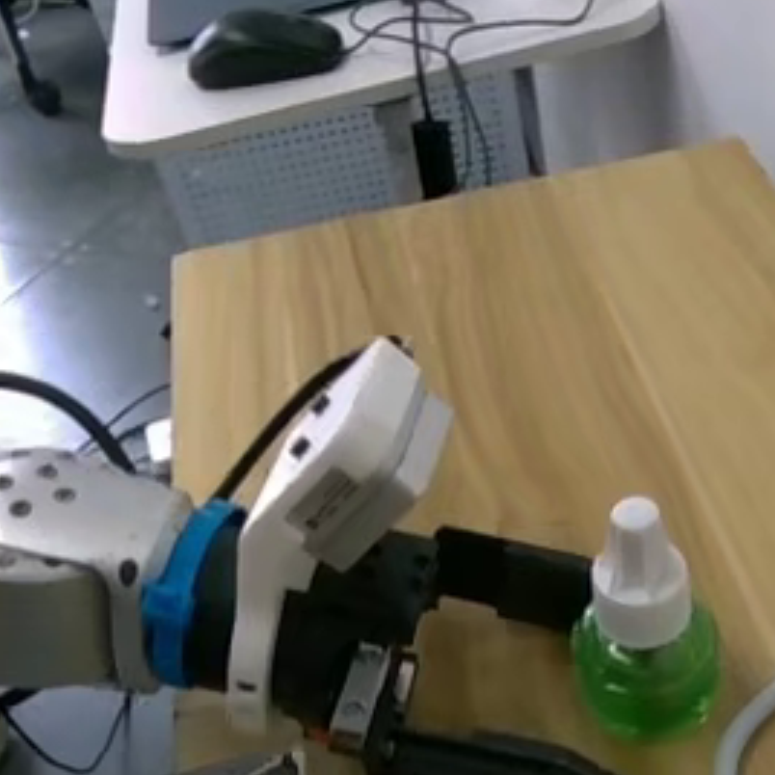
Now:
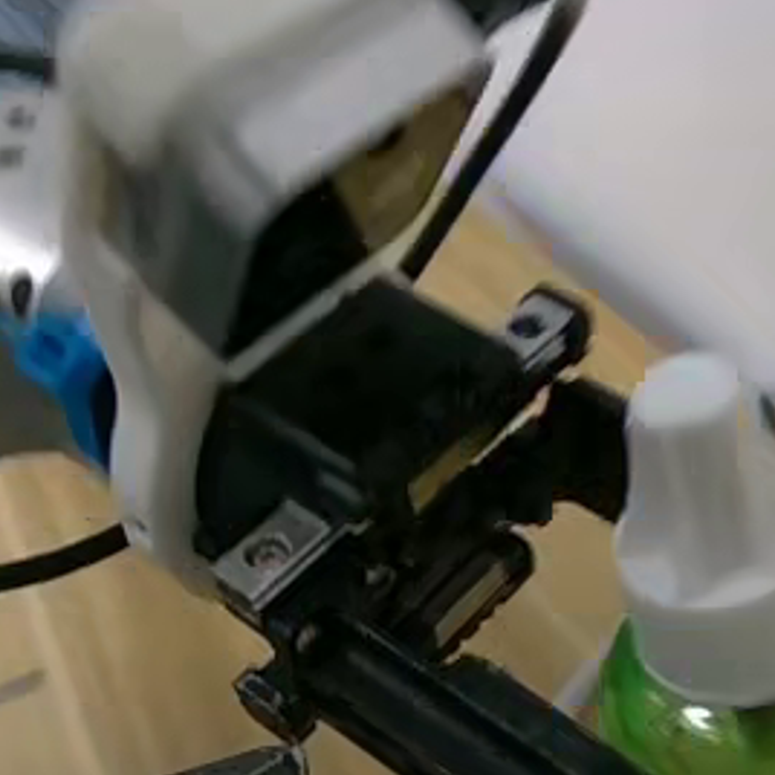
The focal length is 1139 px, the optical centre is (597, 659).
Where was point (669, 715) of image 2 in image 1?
moved
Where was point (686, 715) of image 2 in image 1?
moved
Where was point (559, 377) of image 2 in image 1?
moved
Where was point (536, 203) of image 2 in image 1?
out of view
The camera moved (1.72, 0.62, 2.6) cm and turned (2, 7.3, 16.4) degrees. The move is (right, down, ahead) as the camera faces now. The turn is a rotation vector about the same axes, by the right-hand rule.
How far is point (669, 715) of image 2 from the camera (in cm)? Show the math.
Match in image 1: it moved, so can't triangulate
Depth ≈ 15.3 cm
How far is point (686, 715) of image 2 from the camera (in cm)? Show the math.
Match in image 1: it moved, so can't triangulate
Depth ≈ 15.1 cm
